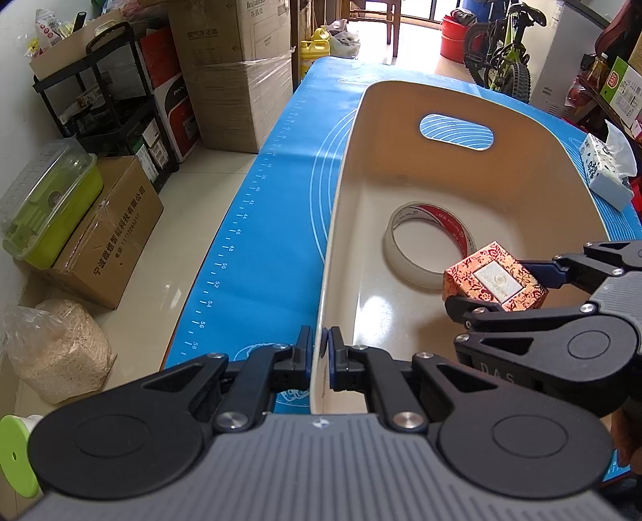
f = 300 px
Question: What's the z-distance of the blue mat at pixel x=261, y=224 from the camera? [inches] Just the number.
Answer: 11.2

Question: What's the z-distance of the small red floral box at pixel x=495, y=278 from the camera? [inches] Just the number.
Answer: 6.8

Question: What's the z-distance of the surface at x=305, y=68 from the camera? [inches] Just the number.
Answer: 46.2

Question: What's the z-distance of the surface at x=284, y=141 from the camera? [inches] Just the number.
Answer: 13.9

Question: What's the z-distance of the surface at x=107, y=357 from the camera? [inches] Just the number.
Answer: 23.2

